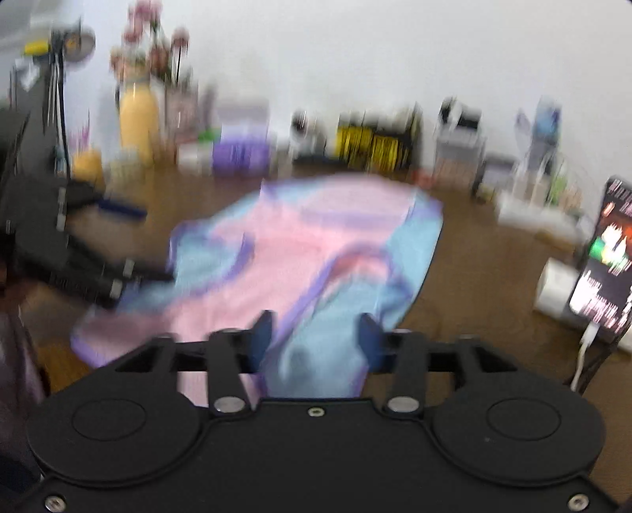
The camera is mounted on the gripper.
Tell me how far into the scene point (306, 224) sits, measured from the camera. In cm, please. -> 35.9 centimetres
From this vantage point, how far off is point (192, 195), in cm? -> 48.2 centimetres
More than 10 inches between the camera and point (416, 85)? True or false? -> true
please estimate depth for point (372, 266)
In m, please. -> 0.279 metres
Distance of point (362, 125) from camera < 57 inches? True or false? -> true
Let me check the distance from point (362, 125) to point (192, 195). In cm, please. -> 41.8 centimetres
